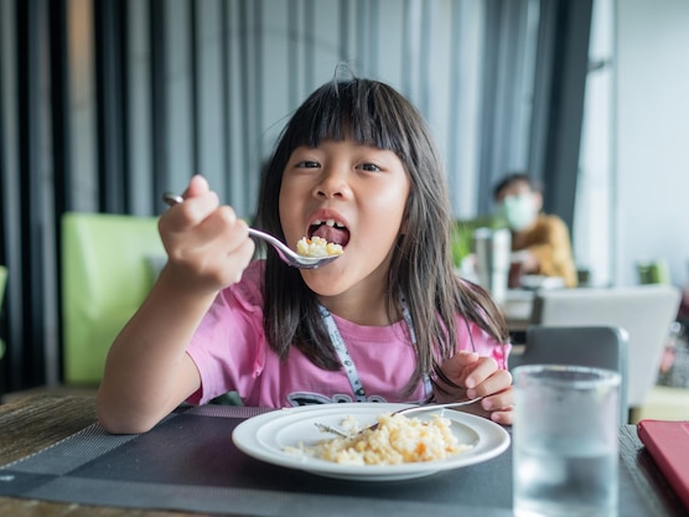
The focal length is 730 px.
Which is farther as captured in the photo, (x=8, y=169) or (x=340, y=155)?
(x=8, y=169)

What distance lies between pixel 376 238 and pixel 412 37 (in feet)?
13.1

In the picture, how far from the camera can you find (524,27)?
4.83 metres

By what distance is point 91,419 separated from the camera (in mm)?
829

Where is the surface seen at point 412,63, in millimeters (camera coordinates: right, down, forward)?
(444, -1278, 4791)

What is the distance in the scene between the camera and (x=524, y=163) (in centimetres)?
488

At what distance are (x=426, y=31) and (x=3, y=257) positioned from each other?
3.05 m

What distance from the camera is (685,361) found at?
2.46 m

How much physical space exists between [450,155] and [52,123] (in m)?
2.58

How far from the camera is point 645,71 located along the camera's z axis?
4.50m

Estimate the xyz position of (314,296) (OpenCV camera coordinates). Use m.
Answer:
(-0.05, 0.06, 1.19)

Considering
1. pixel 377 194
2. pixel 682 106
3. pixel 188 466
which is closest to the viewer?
pixel 188 466

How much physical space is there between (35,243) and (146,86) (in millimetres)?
1263

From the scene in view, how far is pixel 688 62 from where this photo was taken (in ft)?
14.3

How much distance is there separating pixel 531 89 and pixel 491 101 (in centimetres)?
29

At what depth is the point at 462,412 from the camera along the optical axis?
840 mm

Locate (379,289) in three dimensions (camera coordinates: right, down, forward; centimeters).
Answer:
(6, 5, 122)

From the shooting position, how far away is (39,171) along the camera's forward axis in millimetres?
4557

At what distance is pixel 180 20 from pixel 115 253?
6.48ft

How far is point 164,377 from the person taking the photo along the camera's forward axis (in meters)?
0.78

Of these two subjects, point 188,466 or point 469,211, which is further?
point 469,211

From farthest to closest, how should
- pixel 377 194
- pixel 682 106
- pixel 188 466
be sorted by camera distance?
pixel 682 106 > pixel 377 194 > pixel 188 466

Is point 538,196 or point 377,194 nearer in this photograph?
point 377,194
